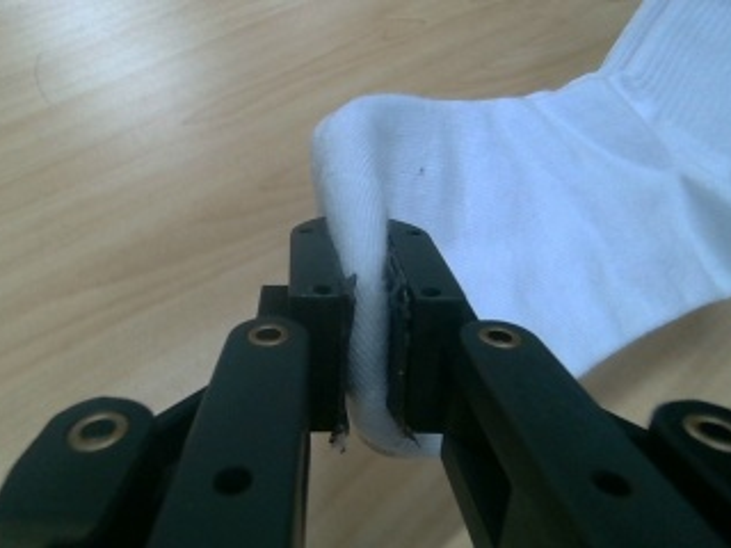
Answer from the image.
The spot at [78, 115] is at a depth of 0.225 meters.
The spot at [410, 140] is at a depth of 0.135 meters.
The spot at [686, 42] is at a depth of 0.207 meters.
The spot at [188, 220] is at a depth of 0.204 meters.
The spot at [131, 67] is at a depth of 0.245 meters.
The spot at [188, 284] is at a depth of 0.190 meters.
